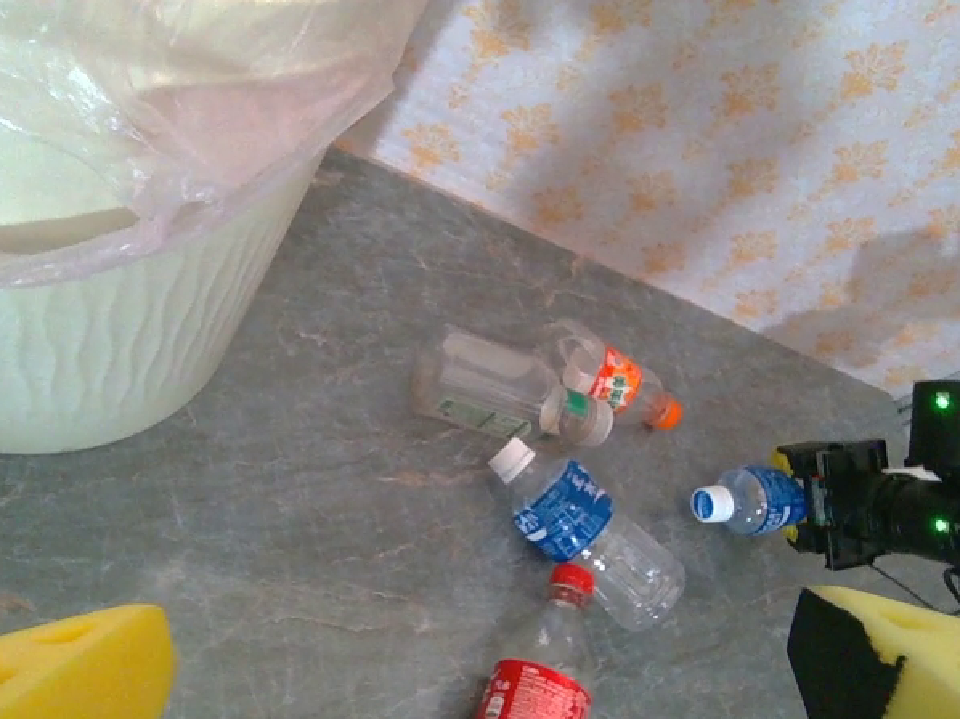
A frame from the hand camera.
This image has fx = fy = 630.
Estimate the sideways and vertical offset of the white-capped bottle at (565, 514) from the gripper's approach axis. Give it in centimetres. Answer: Right by 6.0 centimetres, down by 19.6 centimetres.
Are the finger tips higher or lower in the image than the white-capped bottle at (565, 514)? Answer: Lower.
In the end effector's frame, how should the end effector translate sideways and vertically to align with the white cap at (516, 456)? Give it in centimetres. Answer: Right by 2.6 centimetres, down by 17.1 centimetres.
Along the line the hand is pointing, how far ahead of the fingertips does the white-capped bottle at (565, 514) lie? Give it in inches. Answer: 11.2 inches.
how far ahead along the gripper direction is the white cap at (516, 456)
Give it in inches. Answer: 12.5 inches.
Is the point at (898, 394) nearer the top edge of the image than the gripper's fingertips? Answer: Yes.
